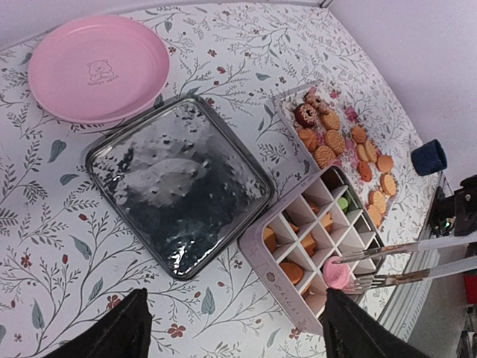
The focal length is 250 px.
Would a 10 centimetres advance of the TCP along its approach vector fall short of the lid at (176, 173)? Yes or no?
yes
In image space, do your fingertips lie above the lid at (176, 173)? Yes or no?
no
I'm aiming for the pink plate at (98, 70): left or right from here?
left
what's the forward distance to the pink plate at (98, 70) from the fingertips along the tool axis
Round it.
27 centimetres
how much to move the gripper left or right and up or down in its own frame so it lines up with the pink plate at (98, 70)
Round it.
19 centimetres to the left, 9 centimetres up
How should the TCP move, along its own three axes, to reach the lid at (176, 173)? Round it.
7 centimetres to the left, 4 centimetres down, 21 centimetres forward
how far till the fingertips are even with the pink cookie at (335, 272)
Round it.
16 centimetres
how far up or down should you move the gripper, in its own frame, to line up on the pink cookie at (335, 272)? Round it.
16 centimetres down
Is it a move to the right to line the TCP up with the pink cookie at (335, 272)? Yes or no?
yes
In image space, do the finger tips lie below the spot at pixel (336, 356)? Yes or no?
no
